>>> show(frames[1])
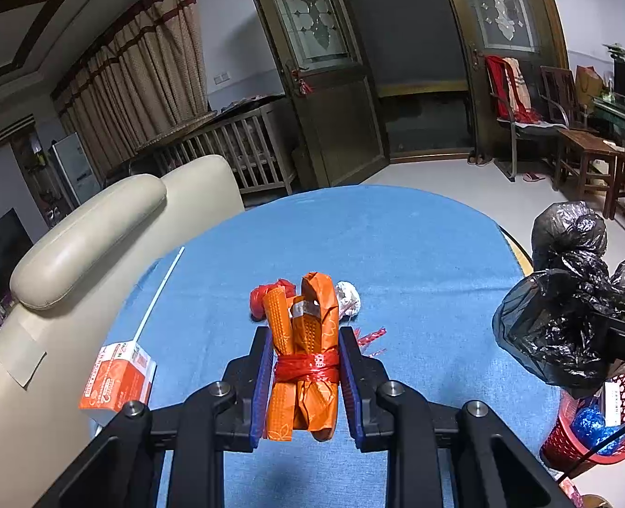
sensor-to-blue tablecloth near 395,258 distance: 51.6 cm.
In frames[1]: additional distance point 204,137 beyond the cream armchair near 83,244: 165.7 cm.
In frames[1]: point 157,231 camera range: 76.9 cm.
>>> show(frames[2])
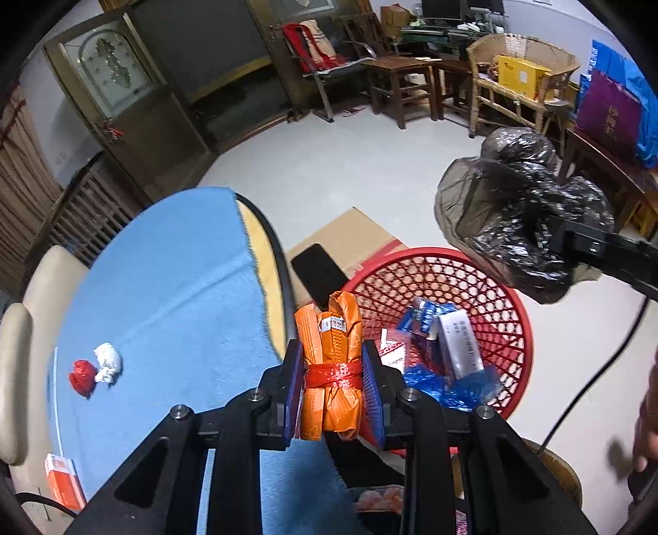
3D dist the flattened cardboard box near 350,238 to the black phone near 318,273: 10.1 cm.
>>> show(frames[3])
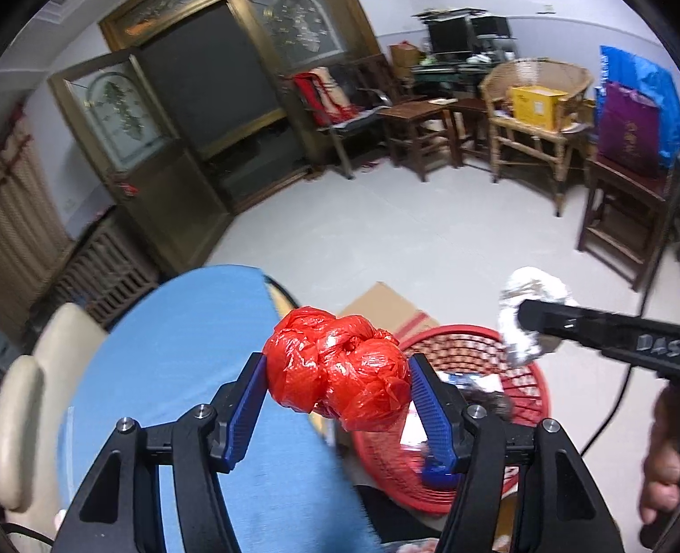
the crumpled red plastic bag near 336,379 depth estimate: 10.3 cm.
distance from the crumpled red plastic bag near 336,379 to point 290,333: 3.0 cm.
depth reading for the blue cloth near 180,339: 49.6 cm.
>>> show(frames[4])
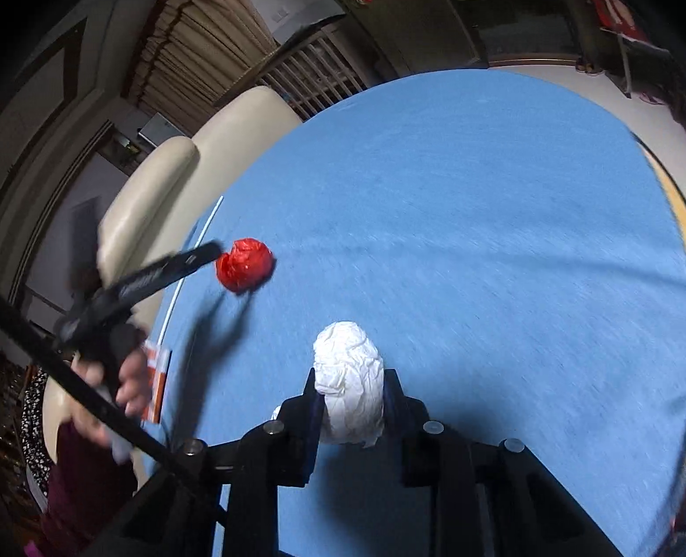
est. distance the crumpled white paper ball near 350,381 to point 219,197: 73.5 cm.
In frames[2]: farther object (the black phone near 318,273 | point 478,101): Point 478,101.
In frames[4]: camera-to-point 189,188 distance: 62.4 cm.
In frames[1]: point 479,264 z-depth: 44.0 cm.
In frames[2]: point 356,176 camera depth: 134.8 cm.
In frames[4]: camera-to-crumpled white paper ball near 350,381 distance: 10.0 cm.
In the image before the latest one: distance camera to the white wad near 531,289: 14.1 cm.
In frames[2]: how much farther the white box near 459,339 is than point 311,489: 14.2 cm.
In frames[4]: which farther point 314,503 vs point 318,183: Point 318,183.
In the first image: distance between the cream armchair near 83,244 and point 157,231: 26.1 cm.
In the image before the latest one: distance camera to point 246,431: 7.8 cm.
